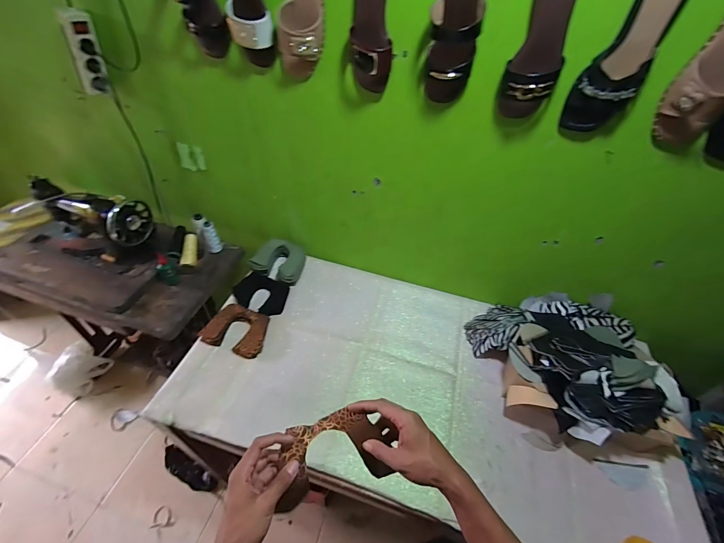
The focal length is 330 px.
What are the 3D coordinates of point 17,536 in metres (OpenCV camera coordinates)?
(-1.216, 0.934, 1.179)

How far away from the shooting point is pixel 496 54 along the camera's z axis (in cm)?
59.3

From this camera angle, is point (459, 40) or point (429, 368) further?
point (429, 368)

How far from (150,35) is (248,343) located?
2.519ft

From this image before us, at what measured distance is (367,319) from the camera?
98.1 centimetres

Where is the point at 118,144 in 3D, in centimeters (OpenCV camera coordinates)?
(-80.6, -41.9, 110.5)

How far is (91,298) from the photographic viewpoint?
0.95 metres

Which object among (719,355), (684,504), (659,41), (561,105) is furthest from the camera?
(719,355)

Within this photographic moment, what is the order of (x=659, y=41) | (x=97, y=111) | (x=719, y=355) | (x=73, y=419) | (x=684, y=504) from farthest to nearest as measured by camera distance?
1. (x=73, y=419)
2. (x=97, y=111)
3. (x=719, y=355)
4. (x=684, y=504)
5. (x=659, y=41)

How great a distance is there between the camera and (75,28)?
0.78 meters

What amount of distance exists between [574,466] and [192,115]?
4.218 ft

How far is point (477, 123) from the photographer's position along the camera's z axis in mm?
697

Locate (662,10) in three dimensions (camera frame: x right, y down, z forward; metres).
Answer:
(0.437, -0.379, 0.485)

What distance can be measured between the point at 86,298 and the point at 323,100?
33.83 inches

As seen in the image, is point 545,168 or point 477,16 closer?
point 477,16

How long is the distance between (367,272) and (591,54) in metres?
0.76

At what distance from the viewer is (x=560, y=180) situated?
733 millimetres

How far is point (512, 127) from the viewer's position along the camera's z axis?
2.221ft

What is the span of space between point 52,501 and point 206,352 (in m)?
1.05

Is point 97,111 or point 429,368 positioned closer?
point 429,368

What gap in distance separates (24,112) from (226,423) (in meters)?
1.58

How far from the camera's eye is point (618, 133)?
2.087ft

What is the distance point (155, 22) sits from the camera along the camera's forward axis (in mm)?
746
